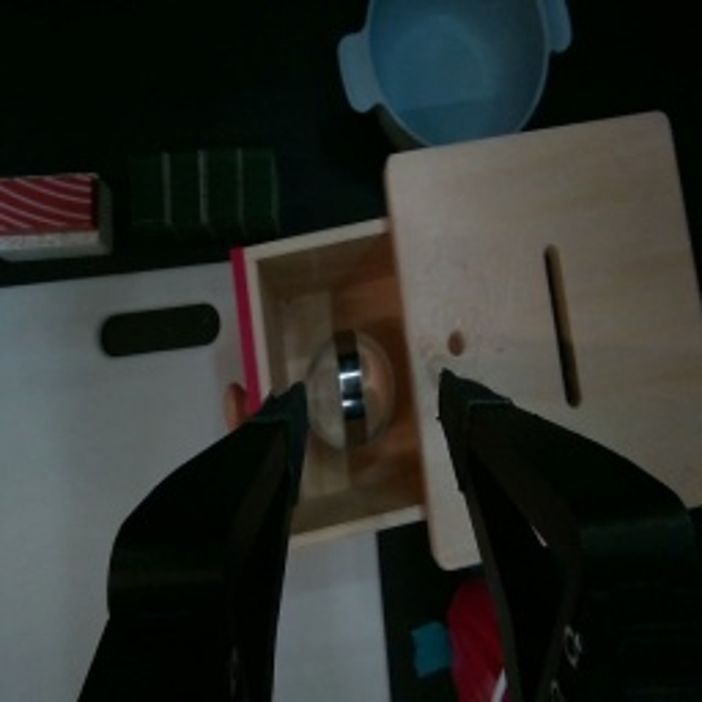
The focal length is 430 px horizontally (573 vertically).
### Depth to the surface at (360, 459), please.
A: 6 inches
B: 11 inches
B

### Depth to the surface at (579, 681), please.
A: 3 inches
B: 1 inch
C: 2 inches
A

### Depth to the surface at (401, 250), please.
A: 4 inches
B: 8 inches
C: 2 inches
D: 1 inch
B

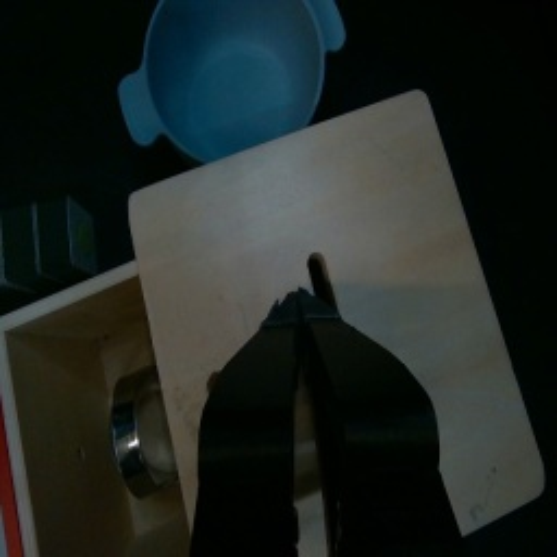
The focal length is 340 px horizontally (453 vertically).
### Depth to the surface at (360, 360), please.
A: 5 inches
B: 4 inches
B

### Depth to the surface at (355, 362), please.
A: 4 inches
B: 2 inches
A

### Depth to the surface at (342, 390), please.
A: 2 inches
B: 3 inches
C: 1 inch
B

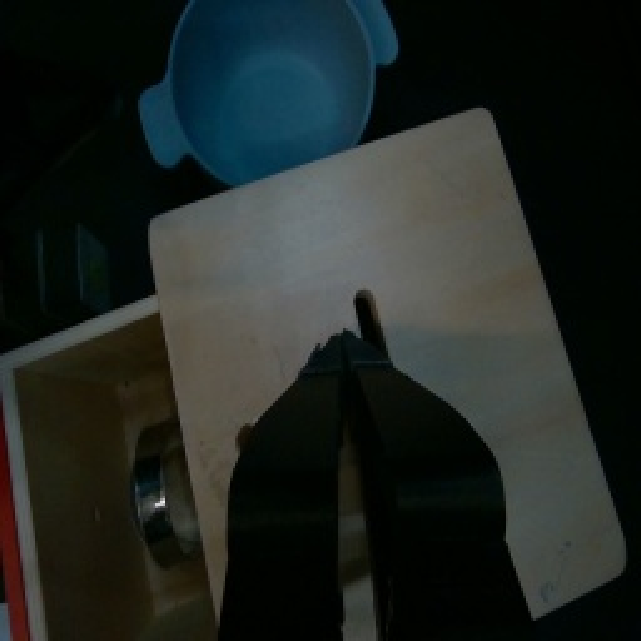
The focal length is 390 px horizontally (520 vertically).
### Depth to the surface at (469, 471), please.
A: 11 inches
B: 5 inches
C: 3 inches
C

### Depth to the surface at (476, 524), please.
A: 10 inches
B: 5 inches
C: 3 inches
C

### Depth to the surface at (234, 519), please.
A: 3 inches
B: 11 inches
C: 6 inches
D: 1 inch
A

